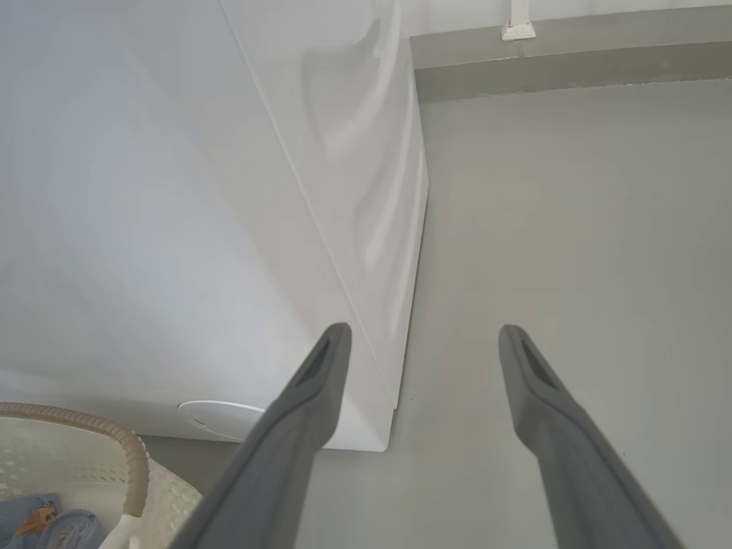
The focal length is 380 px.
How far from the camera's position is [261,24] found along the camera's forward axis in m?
0.153

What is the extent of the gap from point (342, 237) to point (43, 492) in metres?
0.446

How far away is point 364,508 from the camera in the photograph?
0.325 meters

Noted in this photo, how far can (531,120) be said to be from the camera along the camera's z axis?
2.399 ft

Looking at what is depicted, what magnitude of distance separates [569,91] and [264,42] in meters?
0.836

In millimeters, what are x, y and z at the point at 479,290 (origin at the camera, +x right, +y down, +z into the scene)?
(147, 21, 469)

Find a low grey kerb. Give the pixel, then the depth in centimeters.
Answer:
(612,61), 73.7 centimeters

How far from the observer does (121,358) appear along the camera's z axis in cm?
26.1

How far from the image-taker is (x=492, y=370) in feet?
1.253

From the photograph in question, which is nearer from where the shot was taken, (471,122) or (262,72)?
(262,72)

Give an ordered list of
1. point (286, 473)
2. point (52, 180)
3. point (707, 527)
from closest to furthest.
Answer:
point (286, 473) → point (52, 180) → point (707, 527)

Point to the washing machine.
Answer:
(155, 229)

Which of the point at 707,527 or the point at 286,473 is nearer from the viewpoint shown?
the point at 286,473

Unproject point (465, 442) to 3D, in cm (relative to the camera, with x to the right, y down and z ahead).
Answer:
(9.5, 16.0, 33.7)

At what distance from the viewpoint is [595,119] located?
680 millimetres

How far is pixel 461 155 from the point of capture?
708 mm

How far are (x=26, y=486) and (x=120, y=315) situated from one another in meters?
0.342

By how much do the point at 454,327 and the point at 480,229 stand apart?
18.4 cm

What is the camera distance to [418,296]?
0.491m
